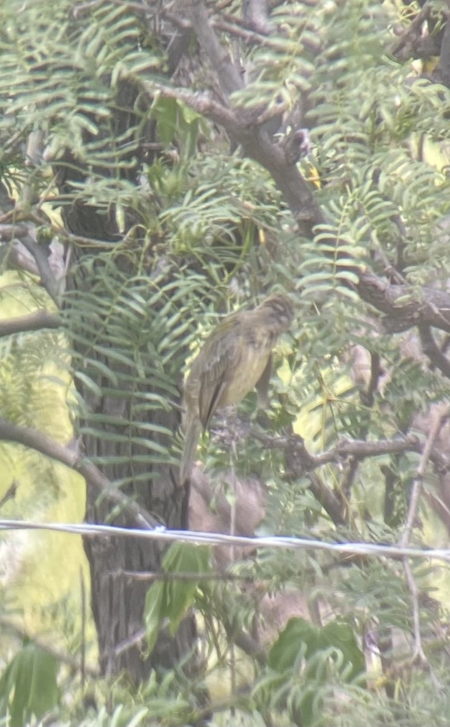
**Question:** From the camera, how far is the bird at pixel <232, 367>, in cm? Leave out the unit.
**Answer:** 105.0

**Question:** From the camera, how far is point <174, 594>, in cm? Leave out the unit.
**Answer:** 103.8

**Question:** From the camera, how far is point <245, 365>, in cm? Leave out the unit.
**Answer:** 105.6

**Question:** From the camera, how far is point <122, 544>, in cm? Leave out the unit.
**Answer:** 122.2

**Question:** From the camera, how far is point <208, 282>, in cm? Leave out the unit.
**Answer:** 111.9

